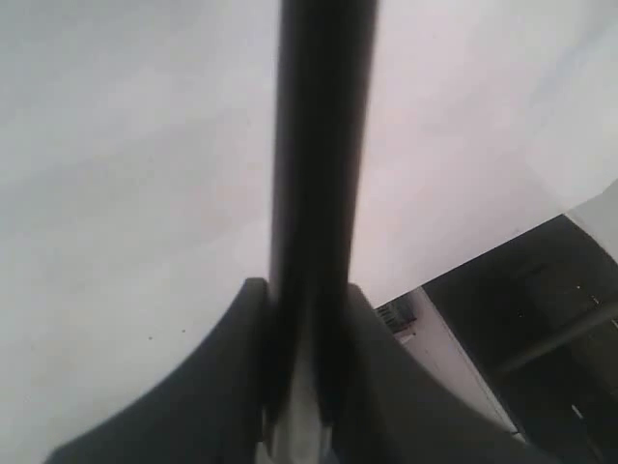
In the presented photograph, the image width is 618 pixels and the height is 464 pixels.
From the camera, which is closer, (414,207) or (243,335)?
(243,335)

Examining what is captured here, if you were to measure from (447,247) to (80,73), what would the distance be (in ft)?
1.26

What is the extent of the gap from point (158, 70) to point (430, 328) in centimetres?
164.1

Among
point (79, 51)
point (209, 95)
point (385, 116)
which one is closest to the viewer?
point (79, 51)

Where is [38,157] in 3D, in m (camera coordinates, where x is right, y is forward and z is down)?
(-0.076, 0.136, -0.016)

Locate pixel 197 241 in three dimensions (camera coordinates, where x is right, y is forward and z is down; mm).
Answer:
(-49, 211, 12)

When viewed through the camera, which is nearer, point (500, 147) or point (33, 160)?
point (33, 160)

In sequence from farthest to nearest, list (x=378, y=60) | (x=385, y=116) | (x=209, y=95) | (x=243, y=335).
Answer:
(x=385, y=116) > (x=378, y=60) > (x=209, y=95) > (x=243, y=335)

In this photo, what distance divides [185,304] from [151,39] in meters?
0.16

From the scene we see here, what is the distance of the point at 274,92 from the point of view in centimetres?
16.1

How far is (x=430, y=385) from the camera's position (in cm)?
7.6

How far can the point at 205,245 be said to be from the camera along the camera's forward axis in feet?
0.71

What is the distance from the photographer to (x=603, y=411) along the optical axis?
7.612 feet

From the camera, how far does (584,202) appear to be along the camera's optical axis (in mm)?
603

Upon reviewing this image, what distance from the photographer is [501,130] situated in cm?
29.0

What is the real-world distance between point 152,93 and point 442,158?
0.19 meters

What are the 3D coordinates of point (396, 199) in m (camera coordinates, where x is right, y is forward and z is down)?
(0.054, 0.290, -0.008)

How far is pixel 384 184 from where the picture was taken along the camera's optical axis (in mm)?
263

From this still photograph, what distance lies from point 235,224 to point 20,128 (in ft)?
0.34

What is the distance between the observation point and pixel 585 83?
0.30m

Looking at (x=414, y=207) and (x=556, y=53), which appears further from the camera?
(x=414, y=207)

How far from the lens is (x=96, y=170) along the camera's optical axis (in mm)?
150

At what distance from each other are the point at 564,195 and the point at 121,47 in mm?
516
